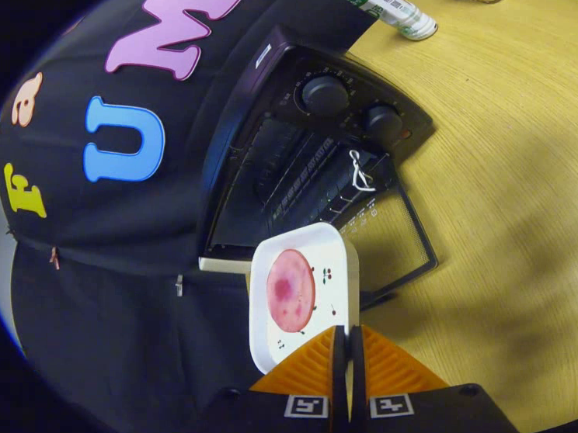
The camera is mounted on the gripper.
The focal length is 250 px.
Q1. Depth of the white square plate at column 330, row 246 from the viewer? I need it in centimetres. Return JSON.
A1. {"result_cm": 17.8}

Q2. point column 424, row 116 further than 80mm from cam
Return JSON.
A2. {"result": true}

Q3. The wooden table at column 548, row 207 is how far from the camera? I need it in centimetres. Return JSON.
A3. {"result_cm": 12.3}

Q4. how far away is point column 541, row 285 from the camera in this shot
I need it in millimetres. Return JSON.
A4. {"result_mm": 118}

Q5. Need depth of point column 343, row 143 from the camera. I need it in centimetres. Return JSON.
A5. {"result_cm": 22.4}

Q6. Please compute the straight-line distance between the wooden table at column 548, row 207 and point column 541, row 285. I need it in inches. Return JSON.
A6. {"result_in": 3.0}

